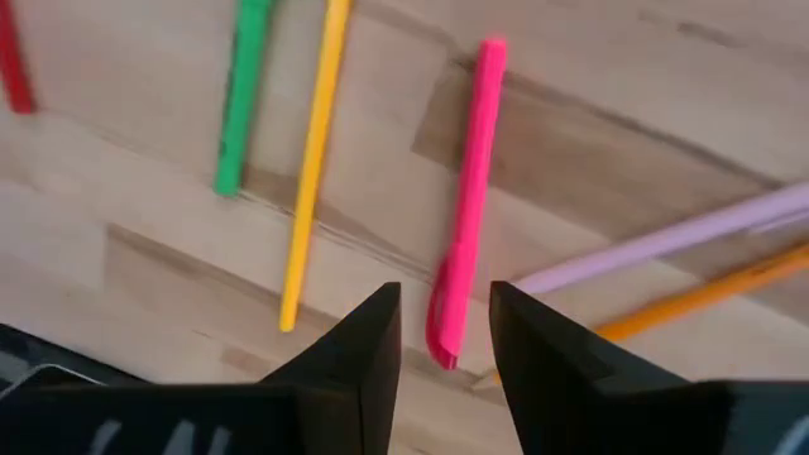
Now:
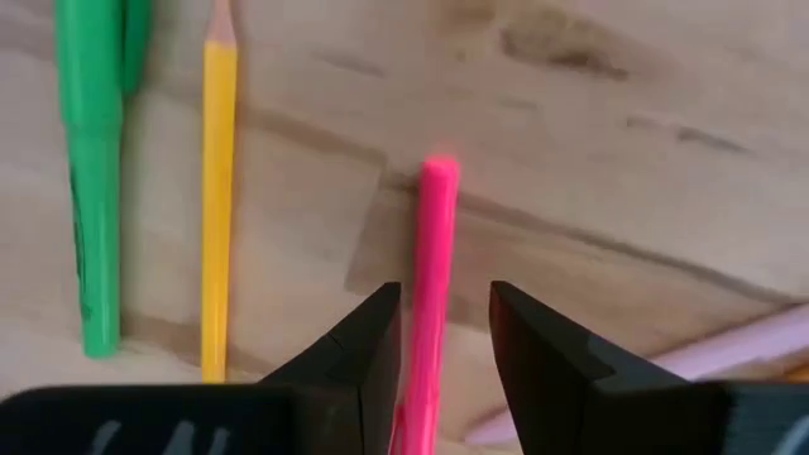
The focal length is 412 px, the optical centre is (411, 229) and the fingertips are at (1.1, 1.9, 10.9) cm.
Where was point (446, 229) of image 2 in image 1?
[492, 105]
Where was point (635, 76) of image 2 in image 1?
out of view
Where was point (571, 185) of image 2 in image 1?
[594, 68]
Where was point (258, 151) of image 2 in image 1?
[361, 31]
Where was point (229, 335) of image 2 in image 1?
[319, 190]
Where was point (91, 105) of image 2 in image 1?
out of view
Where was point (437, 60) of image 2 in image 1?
out of view
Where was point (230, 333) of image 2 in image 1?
[320, 190]
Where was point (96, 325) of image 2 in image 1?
[228, 166]
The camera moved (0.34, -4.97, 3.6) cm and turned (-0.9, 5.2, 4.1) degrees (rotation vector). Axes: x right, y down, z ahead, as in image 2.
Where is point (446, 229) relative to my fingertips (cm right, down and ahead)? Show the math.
Same point in image 1: (492, 105)
Lens distortion: small
Without the rotation = (492, 105) rotated by (0.9, -5.2, -4.1) degrees = (445, 95)
Shift in y = 95 - 229 = -134 px
Pixels from centre = 95 - 229 = -134 px
Depth = (focal length × move down - pixels from centre × move ahead) / shift = (412 × (-4.97) - (-134) × 3.6) / (-134) = (-2047.64 - (-482.4)) / (-134) = -1565.24 / (-134) = 11.7 cm
Right of the camera = (x - centre x) × depth / focal length = (446 - 411) × 11.7 / 412 = 1.0 cm
Down from the camera = (y - centre y) × depth / focal length = (229 - 229) × 11.7 / 412 = 0.0 cm
From the fingertips = (right, down, depth) - fingertips = (1.0, 0.0, 11.7) - (1.1, 1.9, 10.9) = (-0.1, -1.9, 0.8) cm
Between the fingers? maybe
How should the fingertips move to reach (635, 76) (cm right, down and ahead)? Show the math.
Same point in image 1: out of view, so can't triangulate
Depth by eye ≈ 9.6 cm
Right of the camera = (x - centre x) × depth / focal length = (635 - 411) × 9.6 / 412 = 5.2 cm
Down from the camera = (y - centre y) × depth / focal length = (76 - 229) × 9.6 / 412 = -3.6 cm
From the fingertips = (right, down, depth) - fingertips = (5.2, -3.6, 9.6) - (1.1, 1.9, 10.9) = (4.1, -5.5, -1.3) cm
Between the fingers? no
